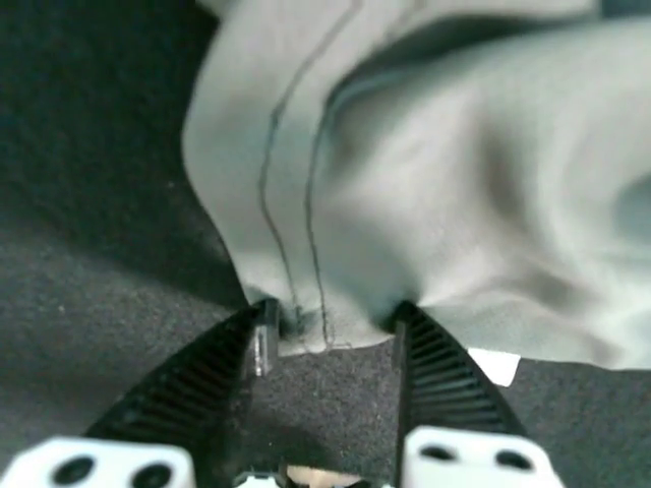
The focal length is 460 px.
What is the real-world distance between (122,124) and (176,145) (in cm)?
1.4

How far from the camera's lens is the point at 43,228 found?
5.09 inches

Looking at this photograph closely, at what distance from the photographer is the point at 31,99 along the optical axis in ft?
0.364

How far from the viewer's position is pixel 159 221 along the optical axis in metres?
0.131

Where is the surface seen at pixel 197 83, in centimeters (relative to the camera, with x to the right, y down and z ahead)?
(-3.0, -3.8, 11.0)

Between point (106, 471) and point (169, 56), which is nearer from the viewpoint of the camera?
point (106, 471)

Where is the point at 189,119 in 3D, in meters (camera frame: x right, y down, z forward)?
(-0.033, -0.031, 0.113)

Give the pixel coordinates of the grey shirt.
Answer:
(458,183)

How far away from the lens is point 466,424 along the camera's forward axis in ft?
0.273

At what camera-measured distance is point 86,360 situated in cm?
15.7

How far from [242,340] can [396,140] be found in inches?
2.40

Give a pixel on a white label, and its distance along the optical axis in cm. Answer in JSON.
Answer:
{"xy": [494, 364], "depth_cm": 15.5}

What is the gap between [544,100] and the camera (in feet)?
0.347

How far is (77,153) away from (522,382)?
6.12 inches

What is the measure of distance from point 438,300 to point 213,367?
7.1 cm

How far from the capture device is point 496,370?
156mm

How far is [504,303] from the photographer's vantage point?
14.0 centimetres

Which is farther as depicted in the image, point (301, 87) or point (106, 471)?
point (301, 87)
